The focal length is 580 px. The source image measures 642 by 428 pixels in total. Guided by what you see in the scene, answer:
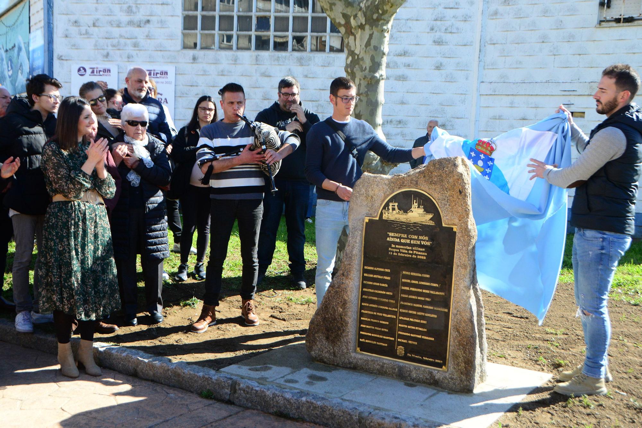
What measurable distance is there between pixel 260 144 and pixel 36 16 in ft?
41.5

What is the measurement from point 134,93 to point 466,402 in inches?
209

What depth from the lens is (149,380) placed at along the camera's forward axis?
480cm

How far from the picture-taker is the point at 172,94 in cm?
1351

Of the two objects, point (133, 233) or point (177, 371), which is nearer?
point (177, 371)

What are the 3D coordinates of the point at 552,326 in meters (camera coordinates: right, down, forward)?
(2.42, 1.17, 6.00)

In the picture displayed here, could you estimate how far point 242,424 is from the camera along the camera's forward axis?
4.01 meters

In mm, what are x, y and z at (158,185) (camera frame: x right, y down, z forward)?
(-1615, -281, 5738)

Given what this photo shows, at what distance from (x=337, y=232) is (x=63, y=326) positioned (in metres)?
2.46

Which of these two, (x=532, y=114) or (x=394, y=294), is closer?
(x=394, y=294)

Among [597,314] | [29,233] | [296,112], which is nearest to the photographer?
[597,314]

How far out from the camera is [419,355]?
14.6ft

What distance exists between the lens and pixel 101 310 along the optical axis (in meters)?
4.75

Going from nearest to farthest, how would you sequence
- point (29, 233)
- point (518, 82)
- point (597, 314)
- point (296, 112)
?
1. point (597, 314)
2. point (29, 233)
3. point (296, 112)
4. point (518, 82)

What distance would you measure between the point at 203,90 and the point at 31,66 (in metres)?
6.00

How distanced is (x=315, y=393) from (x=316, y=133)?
2345 mm

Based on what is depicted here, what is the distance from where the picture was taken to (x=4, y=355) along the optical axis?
525 centimetres

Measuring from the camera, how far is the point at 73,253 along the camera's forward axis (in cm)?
463

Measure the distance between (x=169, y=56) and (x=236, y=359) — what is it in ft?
33.7

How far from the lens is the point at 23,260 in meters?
5.63

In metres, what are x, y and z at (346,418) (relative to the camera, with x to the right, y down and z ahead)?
(0.17, 1.39, 3.92)

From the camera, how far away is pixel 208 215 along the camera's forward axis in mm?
7203

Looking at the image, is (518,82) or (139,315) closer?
(139,315)
